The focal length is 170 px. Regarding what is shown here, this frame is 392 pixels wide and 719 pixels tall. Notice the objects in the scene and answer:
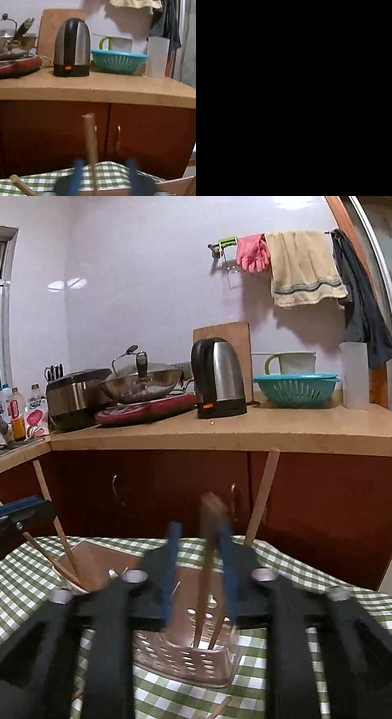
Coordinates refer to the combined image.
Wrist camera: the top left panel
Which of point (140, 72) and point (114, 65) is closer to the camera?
point (114, 65)

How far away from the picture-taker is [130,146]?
56.5 centimetres

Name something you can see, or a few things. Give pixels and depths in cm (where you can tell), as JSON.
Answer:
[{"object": "kitchen counter", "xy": [72, 88], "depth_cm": 48.1}, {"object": "wooden chopstick", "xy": [93, 164]}]

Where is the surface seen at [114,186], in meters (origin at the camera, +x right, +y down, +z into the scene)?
(0.041, 0.219, 0.388)

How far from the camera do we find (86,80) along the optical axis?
1.948ft

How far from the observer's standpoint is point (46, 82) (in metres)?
0.54

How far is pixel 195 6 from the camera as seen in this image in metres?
1.21

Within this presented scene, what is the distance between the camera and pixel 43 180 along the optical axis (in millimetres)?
384

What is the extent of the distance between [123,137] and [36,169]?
0.33 metres

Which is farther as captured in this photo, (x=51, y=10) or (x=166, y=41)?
(x=51, y=10)

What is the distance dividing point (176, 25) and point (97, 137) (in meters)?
0.84

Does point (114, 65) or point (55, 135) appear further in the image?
point (114, 65)

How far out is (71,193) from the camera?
0.08 m

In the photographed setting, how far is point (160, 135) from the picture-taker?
56.6 cm

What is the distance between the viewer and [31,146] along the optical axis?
1.746 feet

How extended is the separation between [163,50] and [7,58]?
729 millimetres

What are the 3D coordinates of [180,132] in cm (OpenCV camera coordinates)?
(30.1, 12.1, 57.2)

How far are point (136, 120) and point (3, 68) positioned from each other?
50.4cm
